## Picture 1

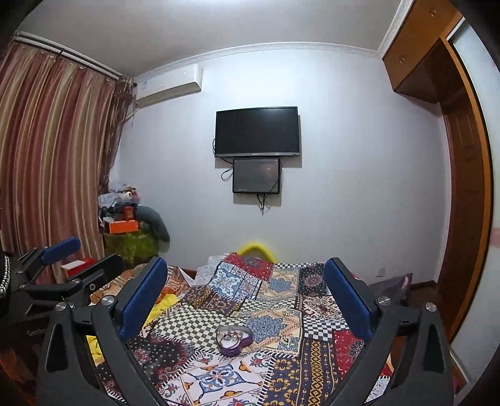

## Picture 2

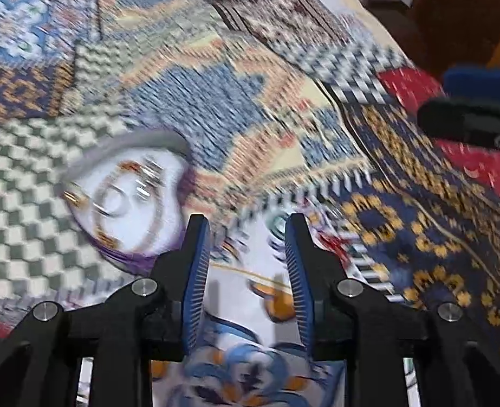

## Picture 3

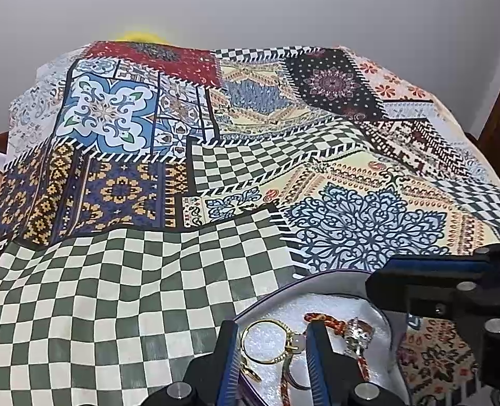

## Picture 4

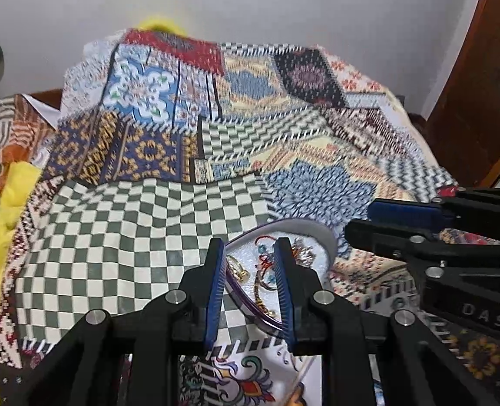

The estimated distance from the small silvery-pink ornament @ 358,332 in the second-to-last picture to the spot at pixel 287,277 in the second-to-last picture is 0.06 metres.
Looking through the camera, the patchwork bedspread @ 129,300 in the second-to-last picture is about 0.19 metres away.
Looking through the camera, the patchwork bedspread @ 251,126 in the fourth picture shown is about 0.44 metres away.
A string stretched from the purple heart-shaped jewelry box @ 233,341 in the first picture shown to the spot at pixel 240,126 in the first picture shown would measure 1.56 metres.
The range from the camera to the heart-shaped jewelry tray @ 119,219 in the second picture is 0.21 metres.
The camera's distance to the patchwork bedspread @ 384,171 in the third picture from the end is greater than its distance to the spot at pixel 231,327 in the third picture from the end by 0.08 metres.
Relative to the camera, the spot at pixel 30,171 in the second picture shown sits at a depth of 0.24 metres.
